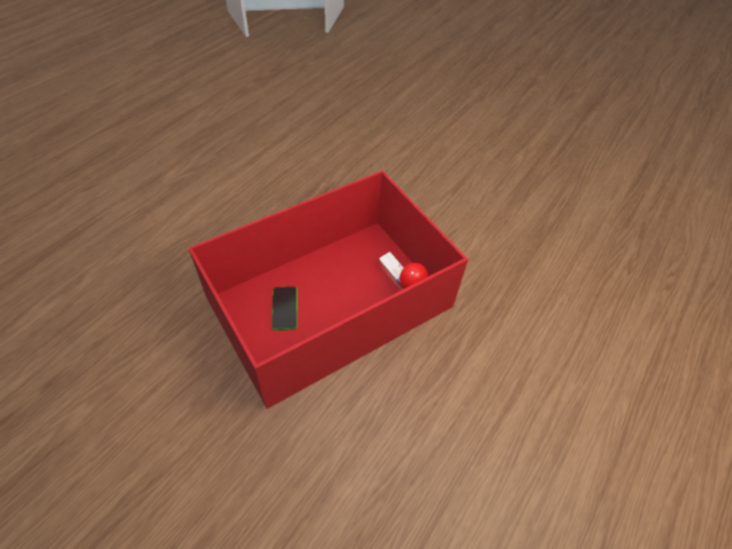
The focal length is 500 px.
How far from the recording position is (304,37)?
2399 mm

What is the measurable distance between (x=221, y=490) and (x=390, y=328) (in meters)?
0.56

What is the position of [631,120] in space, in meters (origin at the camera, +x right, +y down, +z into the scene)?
(1.106, -0.640, 2.089)

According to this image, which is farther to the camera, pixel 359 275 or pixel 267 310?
pixel 359 275

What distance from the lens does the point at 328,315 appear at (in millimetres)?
1434

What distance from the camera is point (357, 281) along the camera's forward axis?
1.51 m

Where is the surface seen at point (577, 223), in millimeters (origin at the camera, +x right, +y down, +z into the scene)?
(717, -173, 1706)

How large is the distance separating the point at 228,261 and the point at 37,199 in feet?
2.60

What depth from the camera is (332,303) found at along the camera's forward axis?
1.46 meters

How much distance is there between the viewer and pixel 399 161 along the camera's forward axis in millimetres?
1865

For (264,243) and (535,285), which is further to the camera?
(535,285)

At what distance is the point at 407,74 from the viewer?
2233 millimetres

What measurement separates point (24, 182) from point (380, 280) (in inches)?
50.04

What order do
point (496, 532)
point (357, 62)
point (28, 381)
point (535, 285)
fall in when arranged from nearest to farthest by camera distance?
1. point (496, 532)
2. point (28, 381)
3. point (535, 285)
4. point (357, 62)

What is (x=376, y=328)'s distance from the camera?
1286 millimetres

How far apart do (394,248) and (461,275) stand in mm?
314

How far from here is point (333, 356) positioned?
4.123ft
